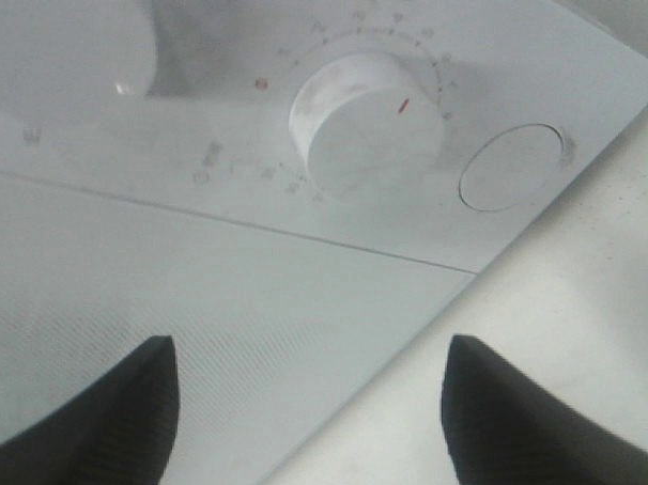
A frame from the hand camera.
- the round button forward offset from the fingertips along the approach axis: 6.8 cm
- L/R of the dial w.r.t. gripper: right
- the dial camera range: 12.8 cm
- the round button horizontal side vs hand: right
